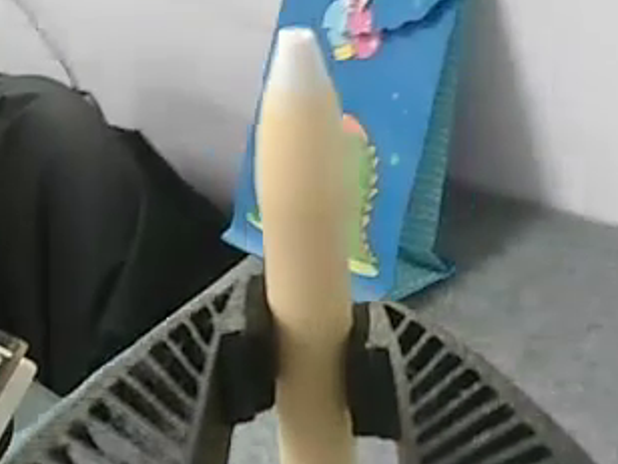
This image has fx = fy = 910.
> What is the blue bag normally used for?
Holding gifts
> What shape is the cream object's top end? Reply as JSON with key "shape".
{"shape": "tapered"}
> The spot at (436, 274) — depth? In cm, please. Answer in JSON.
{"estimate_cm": 65.5}
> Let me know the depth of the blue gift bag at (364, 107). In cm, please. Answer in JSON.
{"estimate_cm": 66.5}
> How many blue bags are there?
Just one
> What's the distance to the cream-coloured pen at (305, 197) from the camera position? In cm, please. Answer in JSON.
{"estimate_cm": 11.5}
